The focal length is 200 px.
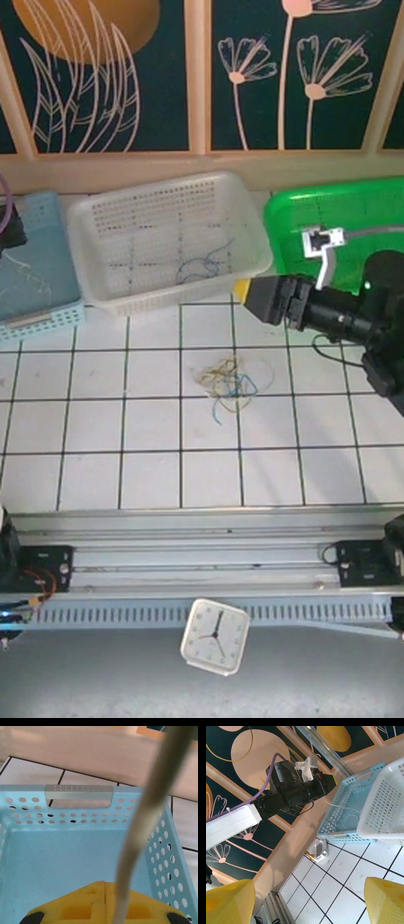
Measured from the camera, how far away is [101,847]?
10.92 inches

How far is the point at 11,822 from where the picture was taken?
0.832 ft

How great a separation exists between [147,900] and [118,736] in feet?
0.824

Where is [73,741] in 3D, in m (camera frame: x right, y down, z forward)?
(-0.039, -0.127, 0.294)

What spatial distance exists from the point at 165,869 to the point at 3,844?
0.663ft

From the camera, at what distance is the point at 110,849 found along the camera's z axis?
0.278 metres

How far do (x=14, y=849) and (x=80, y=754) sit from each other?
0.574 feet

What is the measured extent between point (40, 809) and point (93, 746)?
0.129m

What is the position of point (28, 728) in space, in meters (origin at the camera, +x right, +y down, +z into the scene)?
(-0.107, -0.146, 0.290)

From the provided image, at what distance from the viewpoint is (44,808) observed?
0.786ft

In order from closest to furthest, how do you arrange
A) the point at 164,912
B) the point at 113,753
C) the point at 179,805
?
the point at 164,912
the point at 113,753
the point at 179,805

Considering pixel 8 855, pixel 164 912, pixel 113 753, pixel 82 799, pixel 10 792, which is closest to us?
pixel 164 912

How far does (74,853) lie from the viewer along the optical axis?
0.269 m

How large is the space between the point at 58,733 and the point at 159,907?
286 mm

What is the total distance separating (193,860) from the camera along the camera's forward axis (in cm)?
29.3

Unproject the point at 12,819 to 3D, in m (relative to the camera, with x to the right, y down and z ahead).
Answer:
(-0.111, -0.007, 0.250)

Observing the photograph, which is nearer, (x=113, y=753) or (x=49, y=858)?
(x=49, y=858)

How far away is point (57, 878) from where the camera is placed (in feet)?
0.822

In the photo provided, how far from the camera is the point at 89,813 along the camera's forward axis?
25.7 centimetres

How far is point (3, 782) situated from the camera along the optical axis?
0.321 m

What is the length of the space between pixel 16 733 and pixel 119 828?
0.717 ft

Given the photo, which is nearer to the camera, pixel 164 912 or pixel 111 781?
pixel 164 912

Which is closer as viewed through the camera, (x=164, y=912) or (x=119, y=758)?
(x=164, y=912)
